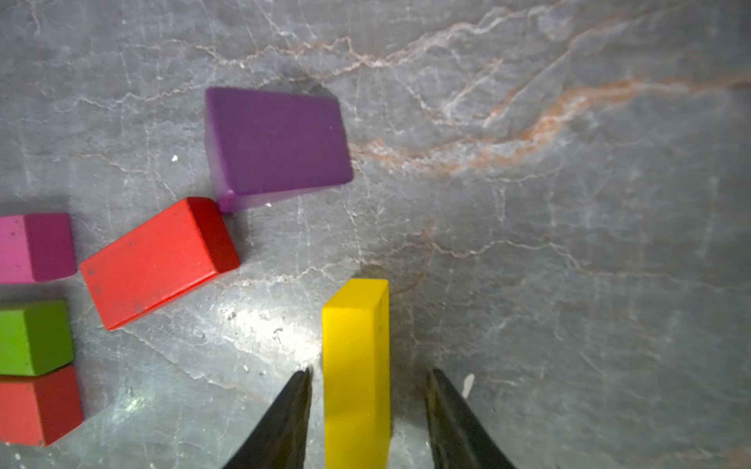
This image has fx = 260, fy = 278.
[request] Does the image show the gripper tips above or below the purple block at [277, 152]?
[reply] Below.
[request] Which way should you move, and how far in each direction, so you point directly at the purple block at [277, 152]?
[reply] 0.029 meters left, 0.072 meters up.
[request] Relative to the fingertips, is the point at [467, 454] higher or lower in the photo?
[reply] Lower.
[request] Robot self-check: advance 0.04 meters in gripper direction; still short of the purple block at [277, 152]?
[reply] Nope.
